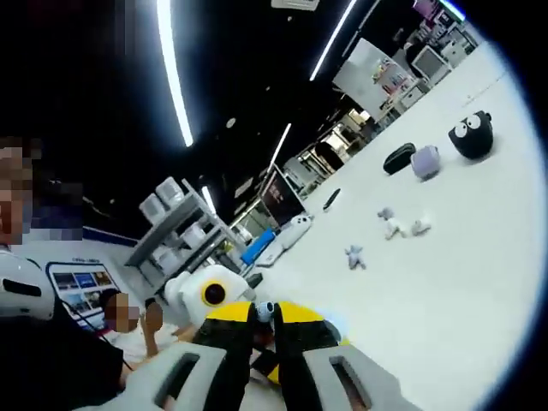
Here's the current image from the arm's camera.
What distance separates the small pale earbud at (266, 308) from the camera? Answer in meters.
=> About 0.111 m.
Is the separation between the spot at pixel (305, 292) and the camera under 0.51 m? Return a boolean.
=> true
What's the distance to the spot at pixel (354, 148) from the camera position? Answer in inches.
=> The camera is 188.1 in from the spot at pixel (354, 148).
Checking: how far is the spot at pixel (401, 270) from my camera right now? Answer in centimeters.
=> It's about 12.6 cm away.
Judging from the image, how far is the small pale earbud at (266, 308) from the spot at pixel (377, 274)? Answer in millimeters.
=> Looks like 120 mm.
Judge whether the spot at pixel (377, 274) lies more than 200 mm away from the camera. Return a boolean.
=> false
